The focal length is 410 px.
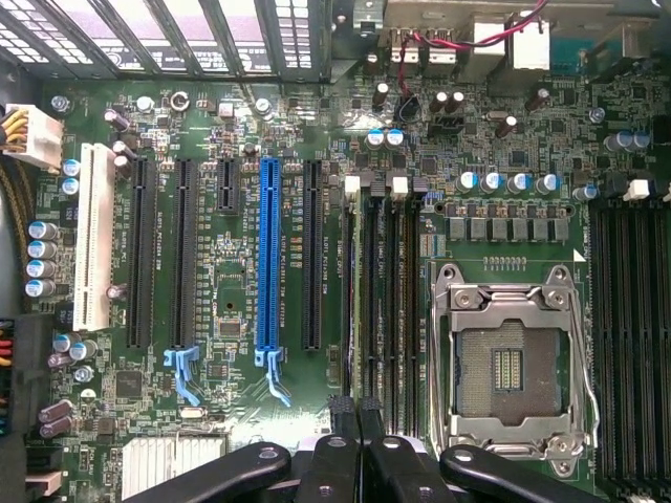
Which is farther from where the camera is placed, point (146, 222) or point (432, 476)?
point (146, 222)

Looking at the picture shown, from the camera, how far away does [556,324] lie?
0.652 ft

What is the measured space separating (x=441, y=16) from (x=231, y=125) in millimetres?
112

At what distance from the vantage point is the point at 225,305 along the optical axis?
0.202 m

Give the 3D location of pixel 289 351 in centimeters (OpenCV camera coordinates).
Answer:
(-2.2, 4.6, 20.1)

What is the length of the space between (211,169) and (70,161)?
0.066 meters

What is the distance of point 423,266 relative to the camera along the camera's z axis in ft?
0.674

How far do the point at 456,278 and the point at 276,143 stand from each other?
11.3cm

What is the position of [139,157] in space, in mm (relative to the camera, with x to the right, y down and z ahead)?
(-93, -47, 196)

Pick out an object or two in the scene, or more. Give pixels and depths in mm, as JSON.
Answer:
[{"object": "open processor socket", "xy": [510, 361], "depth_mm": 202}]

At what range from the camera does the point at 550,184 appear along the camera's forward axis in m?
0.203

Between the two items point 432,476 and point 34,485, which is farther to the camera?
point 34,485

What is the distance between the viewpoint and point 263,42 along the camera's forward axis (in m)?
0.177

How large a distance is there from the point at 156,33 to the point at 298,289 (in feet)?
0.420

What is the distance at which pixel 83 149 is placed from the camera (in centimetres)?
19.0

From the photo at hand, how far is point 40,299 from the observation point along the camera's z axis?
0.648ft

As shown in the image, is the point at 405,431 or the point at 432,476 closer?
the point at 432,476

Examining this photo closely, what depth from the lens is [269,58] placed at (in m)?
0.189
